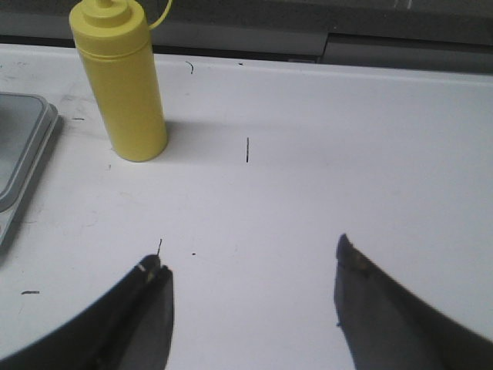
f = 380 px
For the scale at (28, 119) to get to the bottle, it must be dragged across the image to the right.
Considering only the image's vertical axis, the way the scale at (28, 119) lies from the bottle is down.
